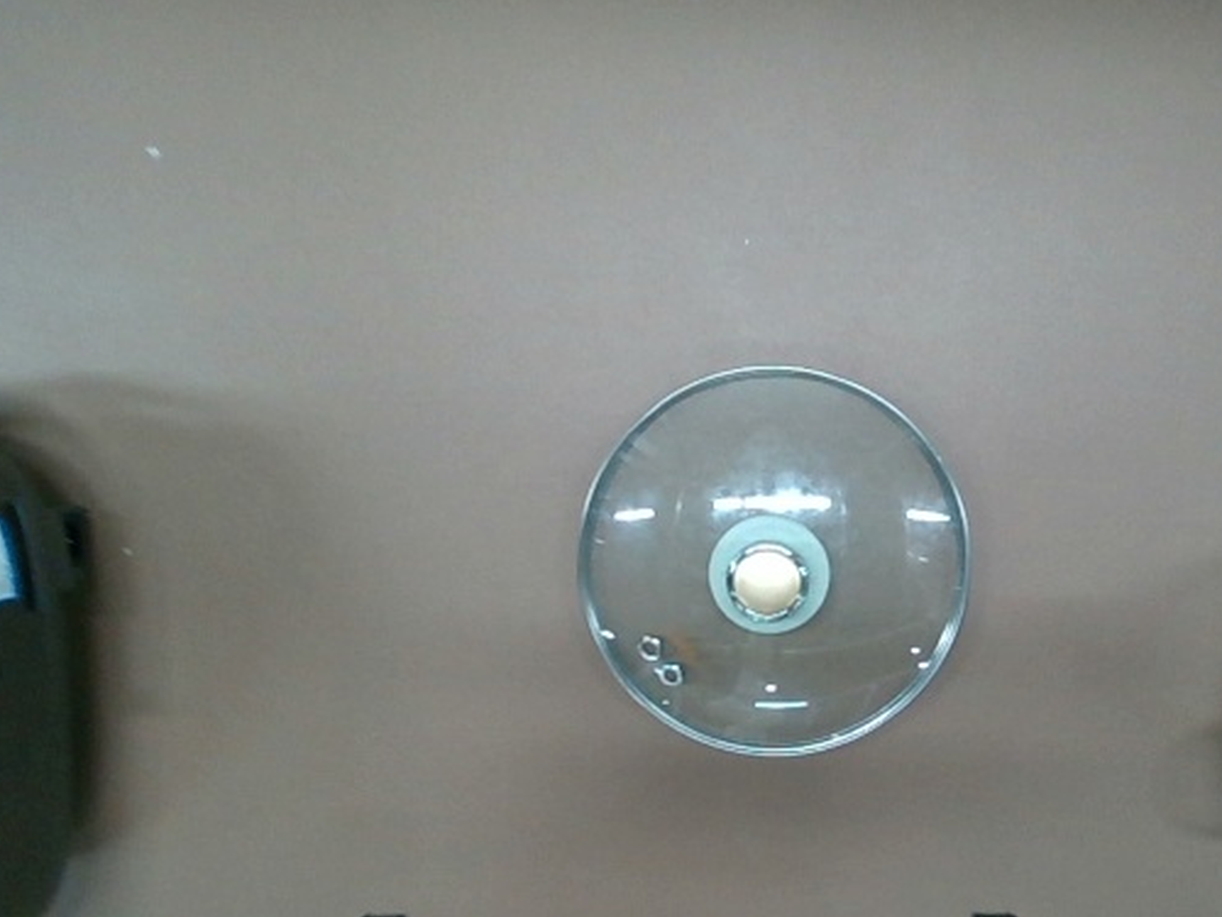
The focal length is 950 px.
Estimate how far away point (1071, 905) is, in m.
0.60
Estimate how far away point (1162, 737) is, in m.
0.59
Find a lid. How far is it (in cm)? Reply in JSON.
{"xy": [775, 561], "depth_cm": 55.8}
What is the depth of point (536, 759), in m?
0.61
